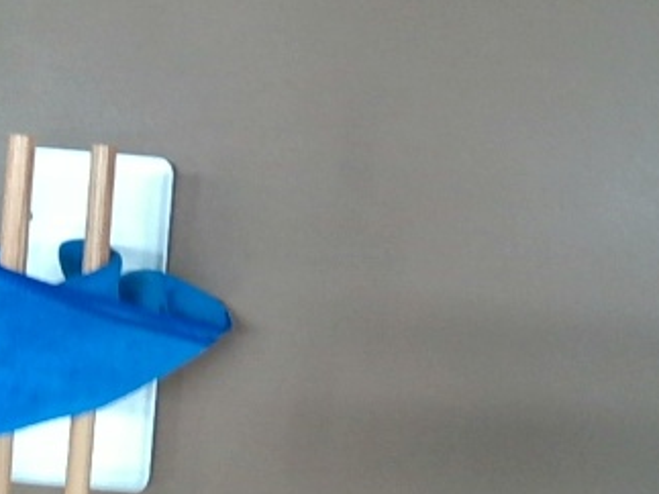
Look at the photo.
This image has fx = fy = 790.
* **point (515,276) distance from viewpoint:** 58.2 centimeters
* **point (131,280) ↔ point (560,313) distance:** 30.7 centimeters
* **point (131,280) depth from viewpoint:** 52.2 centimeters
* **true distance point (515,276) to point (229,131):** 23.1 centimeters
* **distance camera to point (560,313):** 58.6 centimeters
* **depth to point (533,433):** 58.6 centimeters
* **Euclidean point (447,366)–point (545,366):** 7.2 centimeters
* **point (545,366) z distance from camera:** 58.6 centimeters
